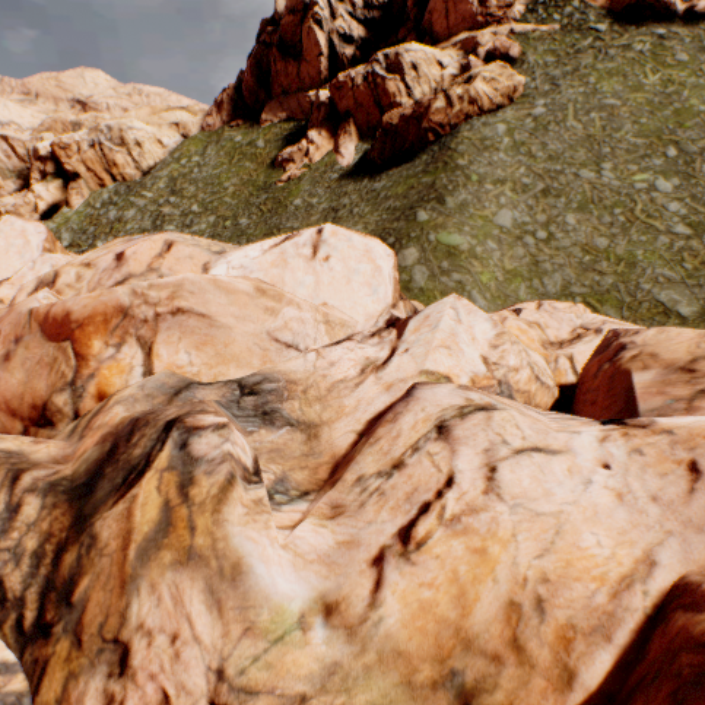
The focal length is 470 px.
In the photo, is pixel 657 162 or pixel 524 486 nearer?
pixel 524 486

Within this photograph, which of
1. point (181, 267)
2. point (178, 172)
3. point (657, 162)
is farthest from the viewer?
point (178, 172)

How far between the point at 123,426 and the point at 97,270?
26.1ft

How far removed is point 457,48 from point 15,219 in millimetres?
39734

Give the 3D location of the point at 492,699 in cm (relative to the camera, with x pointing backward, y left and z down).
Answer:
(-463, -143, 358)

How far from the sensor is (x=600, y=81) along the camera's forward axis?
3611 centimetres

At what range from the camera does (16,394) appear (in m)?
8.95

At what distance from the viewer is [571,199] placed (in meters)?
29.4

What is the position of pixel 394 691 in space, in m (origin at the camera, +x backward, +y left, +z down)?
(-4.89, -0.46, 3.74)

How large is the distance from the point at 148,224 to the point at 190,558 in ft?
149

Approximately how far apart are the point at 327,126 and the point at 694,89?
2709 cm

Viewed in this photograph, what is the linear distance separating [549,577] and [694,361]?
6727 millimetres

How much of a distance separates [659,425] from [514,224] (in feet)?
77.7

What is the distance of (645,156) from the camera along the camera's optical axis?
1216 inches

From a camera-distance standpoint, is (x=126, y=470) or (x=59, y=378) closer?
(x=126, y=470)

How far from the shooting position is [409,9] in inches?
1952

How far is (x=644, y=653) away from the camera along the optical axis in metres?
4.61

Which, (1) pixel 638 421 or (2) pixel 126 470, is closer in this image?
(2) pixel 126 470

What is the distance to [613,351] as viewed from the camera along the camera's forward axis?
1213cm

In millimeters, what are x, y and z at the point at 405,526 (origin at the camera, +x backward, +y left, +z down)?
(-6163, -686, 2349)

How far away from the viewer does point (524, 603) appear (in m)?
5.14

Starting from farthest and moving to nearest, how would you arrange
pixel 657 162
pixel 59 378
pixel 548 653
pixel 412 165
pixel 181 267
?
pixel 412 165
pixel 657 162
pixel 181 267
pixel 59 378
pixel 548 653

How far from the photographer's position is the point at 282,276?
12.9m
